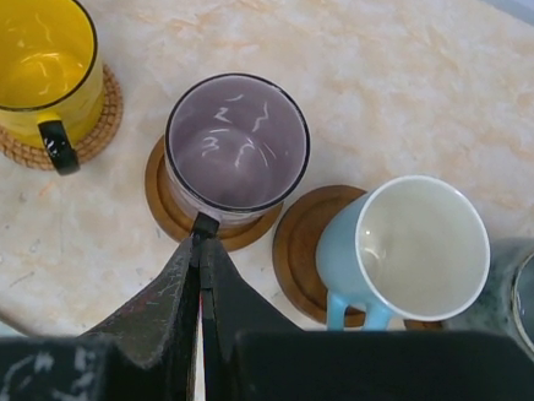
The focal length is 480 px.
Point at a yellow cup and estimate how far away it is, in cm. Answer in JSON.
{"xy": [23, 43], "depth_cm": 35.0}
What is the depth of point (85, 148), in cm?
36.9
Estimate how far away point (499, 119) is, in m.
0.428
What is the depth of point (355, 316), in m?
0.356
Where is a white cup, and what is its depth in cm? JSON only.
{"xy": [404, 253], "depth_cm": 33.8}
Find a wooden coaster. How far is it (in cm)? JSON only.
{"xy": [170, 218], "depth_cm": 35.7}
